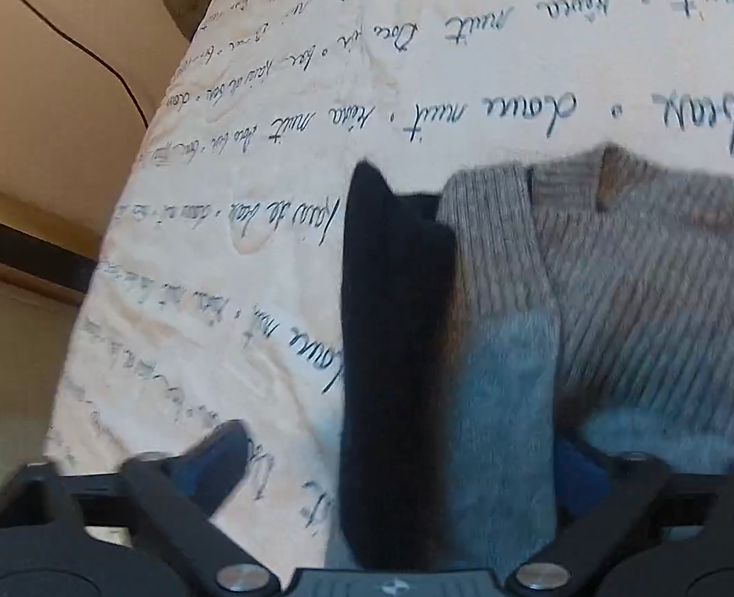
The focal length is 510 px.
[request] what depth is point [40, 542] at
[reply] About 5.5 cm
